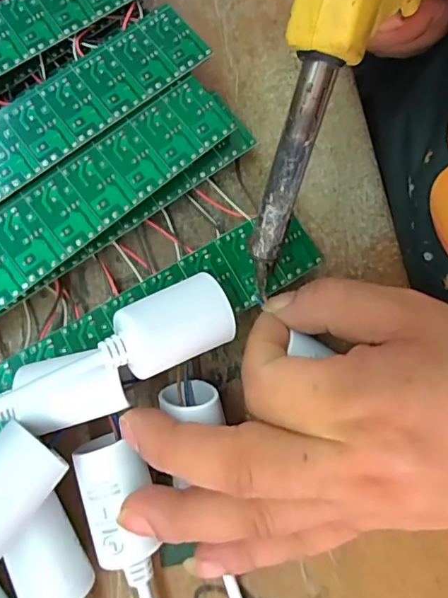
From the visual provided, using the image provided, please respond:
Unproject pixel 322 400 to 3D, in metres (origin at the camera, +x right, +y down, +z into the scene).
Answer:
(0.032, 0.031, 0.178)

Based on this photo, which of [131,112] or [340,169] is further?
[340,169]

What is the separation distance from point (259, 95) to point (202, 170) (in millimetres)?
64

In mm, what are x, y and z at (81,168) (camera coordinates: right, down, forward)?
(-67, -62, 214)

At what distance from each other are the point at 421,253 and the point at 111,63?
0.585ft

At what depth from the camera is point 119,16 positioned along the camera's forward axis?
23.3 cm

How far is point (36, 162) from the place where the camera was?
0.207 m

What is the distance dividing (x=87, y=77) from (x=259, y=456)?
0.588 feet

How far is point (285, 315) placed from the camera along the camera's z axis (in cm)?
21.4

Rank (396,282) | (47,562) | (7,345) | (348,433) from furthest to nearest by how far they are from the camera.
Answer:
(396,282) → (7,345) → (47,562) → (348,433)

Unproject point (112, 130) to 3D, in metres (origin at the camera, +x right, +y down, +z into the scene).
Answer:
(-0.054, -0.081, 0.216)

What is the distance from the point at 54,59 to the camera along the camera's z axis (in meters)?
0.232

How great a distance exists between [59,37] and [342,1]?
0.472 ft

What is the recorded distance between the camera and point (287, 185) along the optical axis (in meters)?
0.193

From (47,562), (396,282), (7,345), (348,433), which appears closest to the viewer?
(348,433)

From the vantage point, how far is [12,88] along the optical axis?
229mm

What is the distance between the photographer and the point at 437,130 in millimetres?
221

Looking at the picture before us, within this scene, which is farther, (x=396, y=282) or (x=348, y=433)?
(x=396, y=282)

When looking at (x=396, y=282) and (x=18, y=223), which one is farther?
(x=396, y=282)

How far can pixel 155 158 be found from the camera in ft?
0.723

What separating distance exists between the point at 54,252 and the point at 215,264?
7.4 cm

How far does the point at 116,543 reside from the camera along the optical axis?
20.6 centimetres

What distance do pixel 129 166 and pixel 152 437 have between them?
11.6cm
